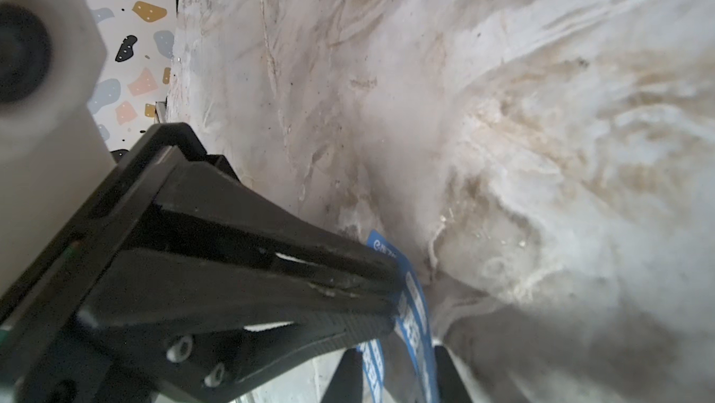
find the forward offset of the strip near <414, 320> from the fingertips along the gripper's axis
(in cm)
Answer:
roughly 1.9 centimetres
